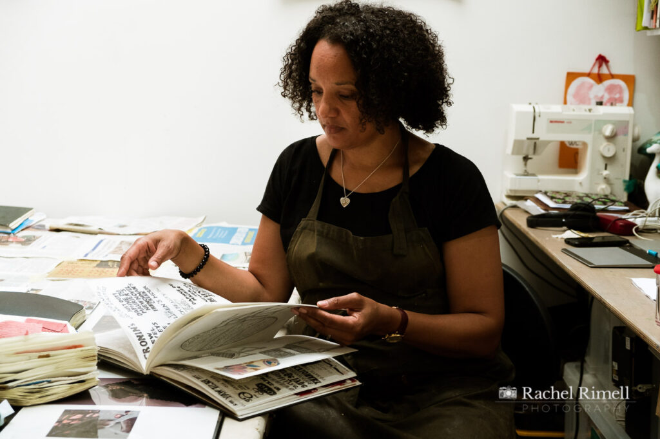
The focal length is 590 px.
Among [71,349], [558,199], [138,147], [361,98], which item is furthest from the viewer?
[138,147]

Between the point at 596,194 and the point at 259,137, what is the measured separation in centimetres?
133

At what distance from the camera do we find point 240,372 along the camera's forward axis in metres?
0.84

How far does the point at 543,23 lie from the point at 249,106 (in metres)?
1.21

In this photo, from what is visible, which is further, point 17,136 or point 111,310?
point 17,136

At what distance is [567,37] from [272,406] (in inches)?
79.5

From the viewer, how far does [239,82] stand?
7.96 feet

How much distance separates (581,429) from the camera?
1737 millimetres

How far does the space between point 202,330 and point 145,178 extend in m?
1.76

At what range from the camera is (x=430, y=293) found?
1301 mm

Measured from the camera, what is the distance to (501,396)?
1.20 meters

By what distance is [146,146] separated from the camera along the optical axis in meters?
2.48

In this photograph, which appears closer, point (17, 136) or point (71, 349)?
point (71, 349)

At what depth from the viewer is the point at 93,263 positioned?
1.78m

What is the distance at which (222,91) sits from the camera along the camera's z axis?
2.43 meters

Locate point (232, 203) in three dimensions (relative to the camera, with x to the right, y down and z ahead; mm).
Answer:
(-414, -67, 2523)

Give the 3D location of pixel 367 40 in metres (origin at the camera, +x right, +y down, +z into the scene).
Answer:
(0.08, -0.36, 1.21)

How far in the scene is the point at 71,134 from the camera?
8.16 ft

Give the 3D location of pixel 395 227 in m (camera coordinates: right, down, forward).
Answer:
(0.14, 0.02, 1.29)

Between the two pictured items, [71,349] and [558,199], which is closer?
[71,349]

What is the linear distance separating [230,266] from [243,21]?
1.38 meters

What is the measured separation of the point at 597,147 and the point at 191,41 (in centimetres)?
162

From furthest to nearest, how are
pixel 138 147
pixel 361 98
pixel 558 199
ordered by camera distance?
pixel 138 147 > pixel 558 199 > pixel 361 98
